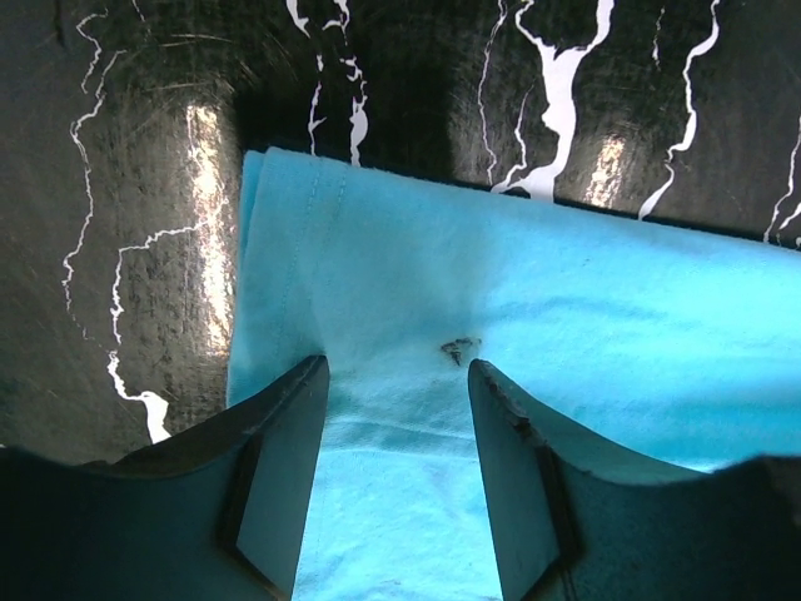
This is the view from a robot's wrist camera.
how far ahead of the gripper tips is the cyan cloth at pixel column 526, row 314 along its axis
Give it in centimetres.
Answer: Around 1.5 cm
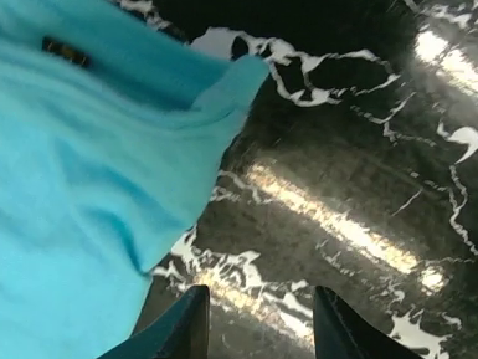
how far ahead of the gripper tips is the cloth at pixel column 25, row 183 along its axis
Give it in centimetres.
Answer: Around 7.4 cm
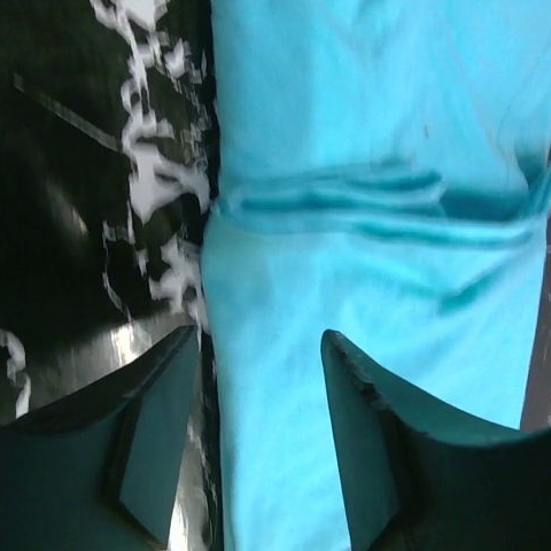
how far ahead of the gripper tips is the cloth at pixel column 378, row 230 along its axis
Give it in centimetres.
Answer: Around 5.3 cm
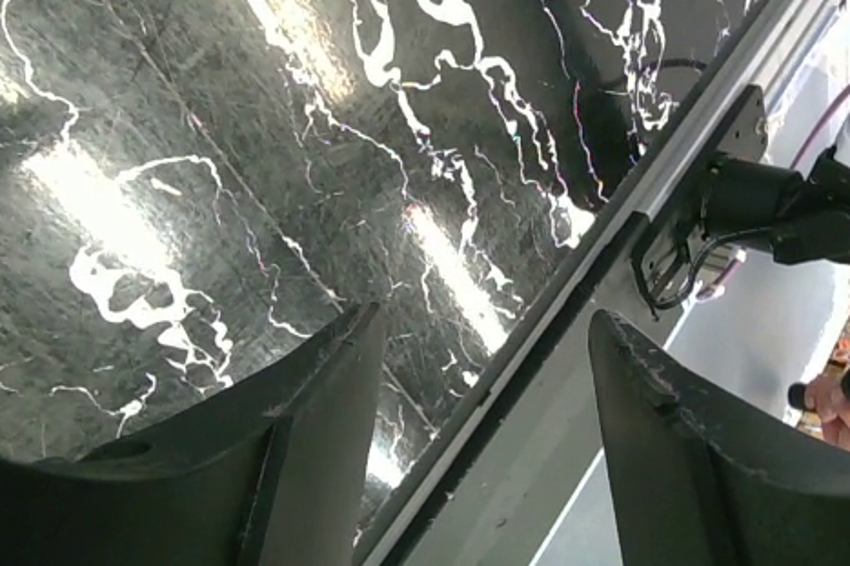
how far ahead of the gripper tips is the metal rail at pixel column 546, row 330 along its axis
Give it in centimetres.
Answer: Around 15.4 cm
